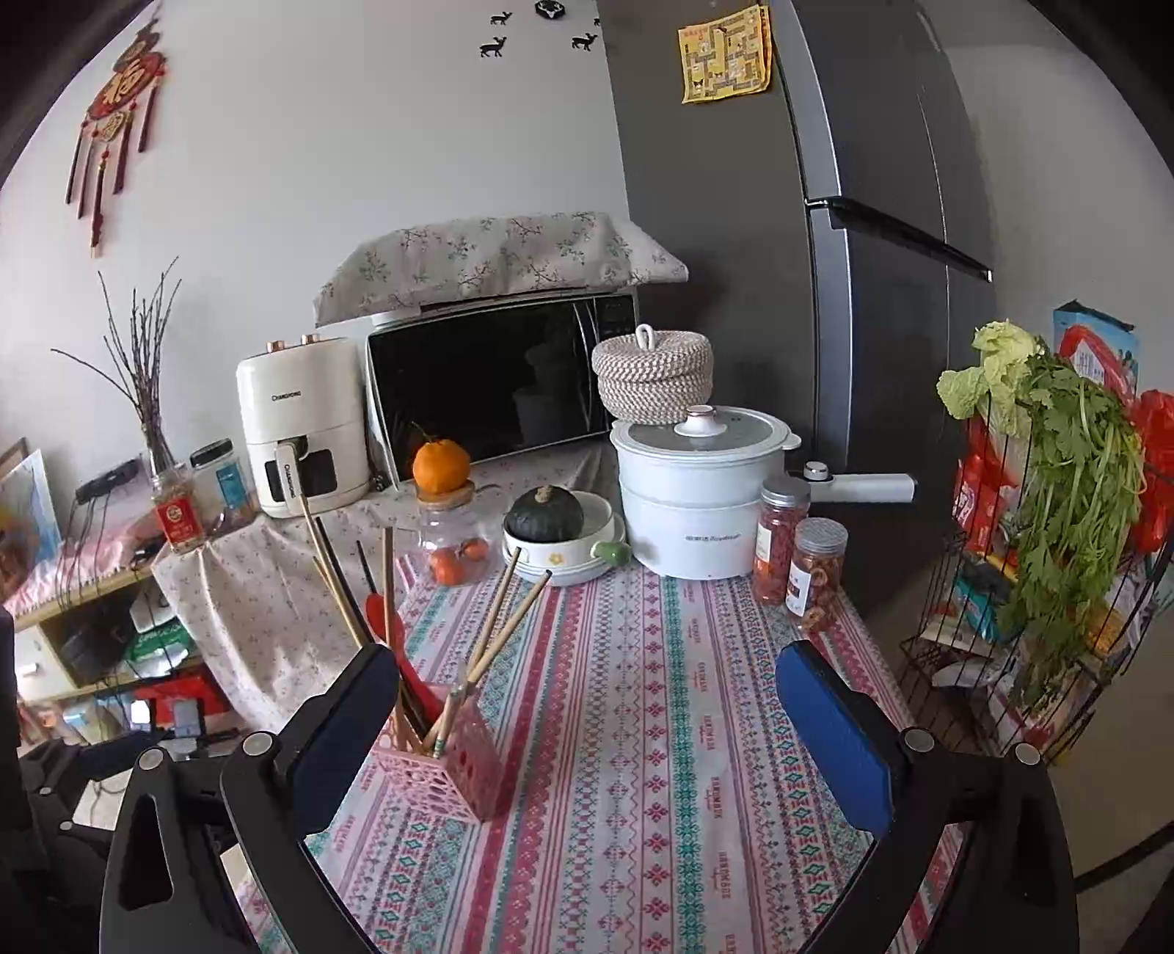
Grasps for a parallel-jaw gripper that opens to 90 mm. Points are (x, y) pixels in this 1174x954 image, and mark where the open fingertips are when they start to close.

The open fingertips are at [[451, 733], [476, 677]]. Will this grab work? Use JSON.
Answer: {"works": false, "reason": "slips"}

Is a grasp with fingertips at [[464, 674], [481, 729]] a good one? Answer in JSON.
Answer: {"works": true}

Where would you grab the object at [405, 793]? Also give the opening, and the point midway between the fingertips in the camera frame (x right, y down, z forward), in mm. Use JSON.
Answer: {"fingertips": [[450, 683], [501, 717]], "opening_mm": 50, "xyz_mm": [-74, 117, 266]}

